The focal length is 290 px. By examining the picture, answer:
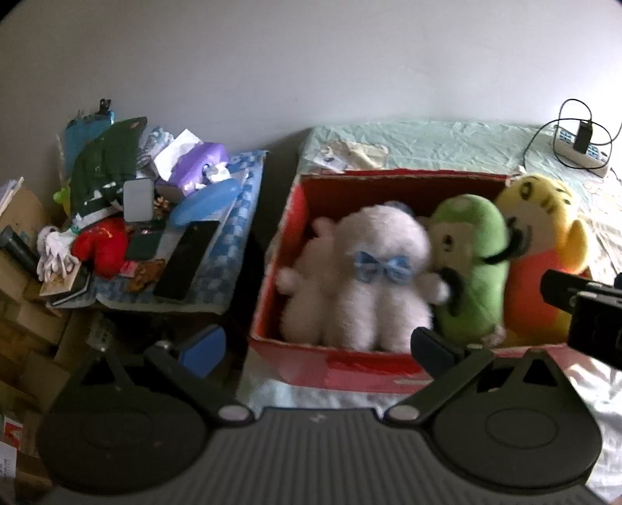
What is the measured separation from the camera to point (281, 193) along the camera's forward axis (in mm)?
806

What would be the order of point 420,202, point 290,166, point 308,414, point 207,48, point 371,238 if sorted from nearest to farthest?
1. point 308,414
2. point 371,238
3. point 420,202
4. point 207,48
5. point 290,166

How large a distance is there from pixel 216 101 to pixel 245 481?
0.734m

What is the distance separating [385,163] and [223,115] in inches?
16.48

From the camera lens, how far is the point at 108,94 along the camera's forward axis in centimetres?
54.3

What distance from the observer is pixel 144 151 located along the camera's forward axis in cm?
48.6

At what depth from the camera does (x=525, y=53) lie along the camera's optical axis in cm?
39.2

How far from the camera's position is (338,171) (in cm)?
49.3

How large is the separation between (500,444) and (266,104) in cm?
70.3

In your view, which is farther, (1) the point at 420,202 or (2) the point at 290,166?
(2) the point at 290,166

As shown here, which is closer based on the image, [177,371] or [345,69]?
[177,371]

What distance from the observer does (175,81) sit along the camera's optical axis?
0.543 m

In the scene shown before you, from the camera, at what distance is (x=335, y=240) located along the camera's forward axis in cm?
21.9

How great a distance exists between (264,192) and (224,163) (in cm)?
22.9

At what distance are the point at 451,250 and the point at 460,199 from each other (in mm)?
47

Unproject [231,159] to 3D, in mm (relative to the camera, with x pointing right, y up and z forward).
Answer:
(-203, 228, 616)

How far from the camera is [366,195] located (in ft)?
0.975

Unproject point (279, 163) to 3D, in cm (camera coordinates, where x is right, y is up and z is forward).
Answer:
(-10.8, 25.0, 73.0)

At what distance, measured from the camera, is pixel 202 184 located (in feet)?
1.734

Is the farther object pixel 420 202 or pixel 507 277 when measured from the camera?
pixel 420 202

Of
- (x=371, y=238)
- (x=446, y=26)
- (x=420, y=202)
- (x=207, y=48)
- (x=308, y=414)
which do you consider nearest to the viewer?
(x=308, y=414)

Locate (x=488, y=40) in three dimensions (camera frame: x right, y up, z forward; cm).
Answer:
(35.2, 45.7, 39.9)

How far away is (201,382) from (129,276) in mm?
492
